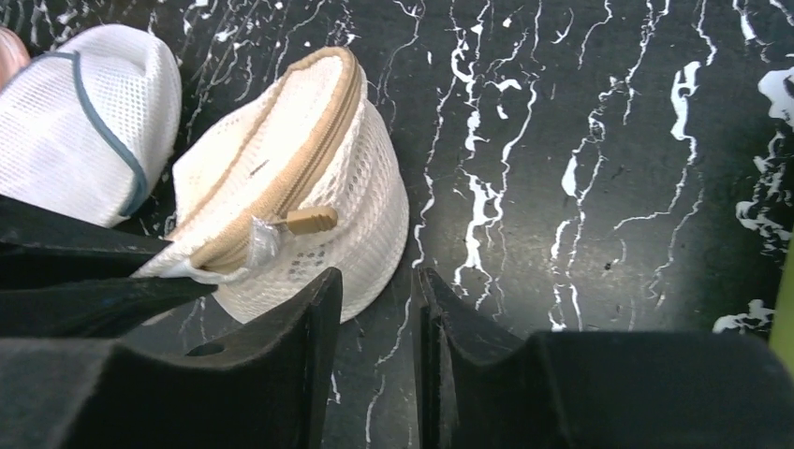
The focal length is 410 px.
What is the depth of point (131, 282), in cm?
14.0
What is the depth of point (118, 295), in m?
0.135
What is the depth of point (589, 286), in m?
0.248
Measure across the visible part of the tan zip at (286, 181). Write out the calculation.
Real span ≈ 9.4 cm
Opposite edges: (224, 273), (361, 74)
Span in the image = √((361 - 224)² + (273 - 74)²) = 242 px
